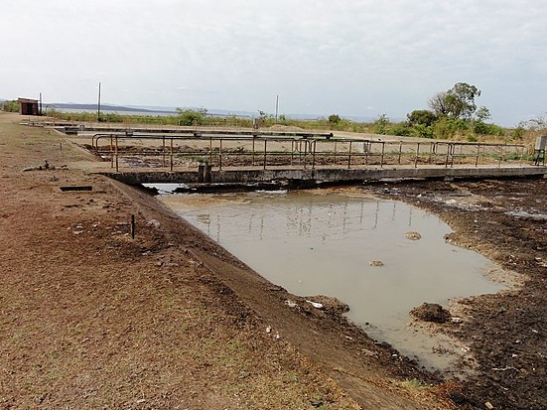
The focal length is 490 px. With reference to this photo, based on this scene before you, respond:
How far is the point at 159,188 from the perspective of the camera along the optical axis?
16915 millimetres

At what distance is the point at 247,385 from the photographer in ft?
11.0

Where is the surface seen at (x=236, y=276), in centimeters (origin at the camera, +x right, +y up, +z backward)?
(-49, -95, -653)

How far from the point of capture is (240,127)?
1700 inches

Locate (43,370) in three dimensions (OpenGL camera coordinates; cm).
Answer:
(-160, -115, -341)

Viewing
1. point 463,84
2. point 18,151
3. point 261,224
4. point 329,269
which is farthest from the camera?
point 463,84

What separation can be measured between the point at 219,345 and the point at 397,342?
8.83ft

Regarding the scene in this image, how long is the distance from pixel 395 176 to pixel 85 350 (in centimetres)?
1716

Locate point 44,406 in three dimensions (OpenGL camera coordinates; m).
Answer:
(-1.41, -1.24, -3.02)

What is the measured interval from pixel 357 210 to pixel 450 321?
8.04 metres

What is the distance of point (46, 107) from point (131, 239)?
2736 inches

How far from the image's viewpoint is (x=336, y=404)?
3.18 m

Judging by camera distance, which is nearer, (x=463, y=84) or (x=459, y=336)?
(x=459, y=336)

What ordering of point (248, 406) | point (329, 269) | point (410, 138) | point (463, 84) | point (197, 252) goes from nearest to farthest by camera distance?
point (248, 406), point (197, 252), point (329, 269), point (410, 138), point (463, 84)

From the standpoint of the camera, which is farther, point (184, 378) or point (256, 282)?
point (256, 282)

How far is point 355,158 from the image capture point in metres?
26.1

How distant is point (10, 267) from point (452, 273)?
6.89 meters

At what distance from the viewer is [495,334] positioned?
6084 mm

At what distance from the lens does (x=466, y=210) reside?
571 inches

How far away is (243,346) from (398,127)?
1882 inches

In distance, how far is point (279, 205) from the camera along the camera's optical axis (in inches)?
588

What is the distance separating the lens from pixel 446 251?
10139mm
